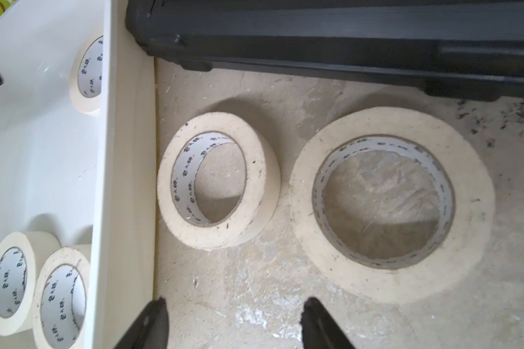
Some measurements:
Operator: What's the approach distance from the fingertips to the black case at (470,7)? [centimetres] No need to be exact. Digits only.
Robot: 9
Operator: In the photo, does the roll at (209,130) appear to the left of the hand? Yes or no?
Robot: yes
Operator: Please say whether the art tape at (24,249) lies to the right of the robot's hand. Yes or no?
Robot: no
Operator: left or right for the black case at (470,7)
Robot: right
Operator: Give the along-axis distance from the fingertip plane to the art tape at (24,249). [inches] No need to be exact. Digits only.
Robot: 8
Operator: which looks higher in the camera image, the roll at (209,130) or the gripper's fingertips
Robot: the roll at (209,130)
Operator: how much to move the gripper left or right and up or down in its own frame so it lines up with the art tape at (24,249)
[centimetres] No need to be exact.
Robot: left by 27; down by 17
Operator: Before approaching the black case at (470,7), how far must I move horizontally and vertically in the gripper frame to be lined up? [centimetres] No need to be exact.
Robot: right by 12; up by 9
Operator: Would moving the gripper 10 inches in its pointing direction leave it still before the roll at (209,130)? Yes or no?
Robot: no
